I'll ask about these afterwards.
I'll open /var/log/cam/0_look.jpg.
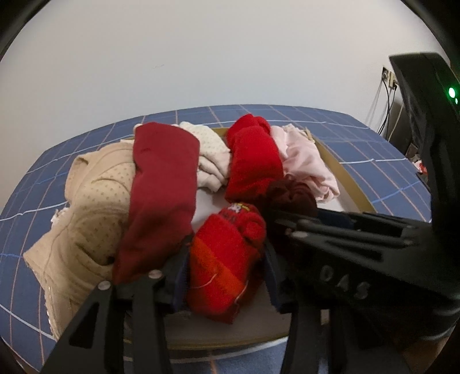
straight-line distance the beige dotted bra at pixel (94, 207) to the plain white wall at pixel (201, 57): 52.0 cm
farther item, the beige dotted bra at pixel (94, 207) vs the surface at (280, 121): The surface at (280, 121)
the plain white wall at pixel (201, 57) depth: 40.0 cm
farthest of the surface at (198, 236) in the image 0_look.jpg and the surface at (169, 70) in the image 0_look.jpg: The surface at (169, 70) in the image 0_look.jpg
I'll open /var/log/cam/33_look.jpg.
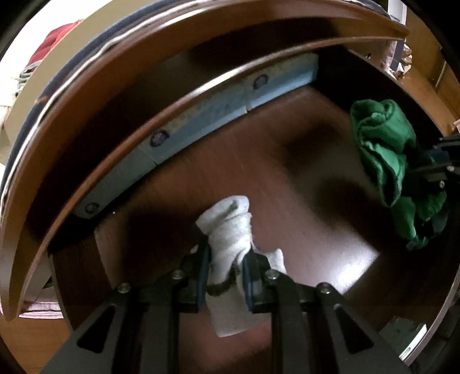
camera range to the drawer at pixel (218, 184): 18.5 cm
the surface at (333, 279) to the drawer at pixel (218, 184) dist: 15.3 cm
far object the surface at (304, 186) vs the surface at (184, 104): The surface at (304, 186)
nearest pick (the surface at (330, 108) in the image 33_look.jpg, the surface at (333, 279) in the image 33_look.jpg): The surface at (333, 279) in the image 33_look.jpg
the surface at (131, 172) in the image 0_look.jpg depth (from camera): 10.9 cm
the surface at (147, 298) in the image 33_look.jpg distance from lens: 6.6 cm
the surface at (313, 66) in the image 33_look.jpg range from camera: 18.8 cm
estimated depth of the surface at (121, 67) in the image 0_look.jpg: 34.4 cm
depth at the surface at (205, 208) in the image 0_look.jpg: 17.1 cm
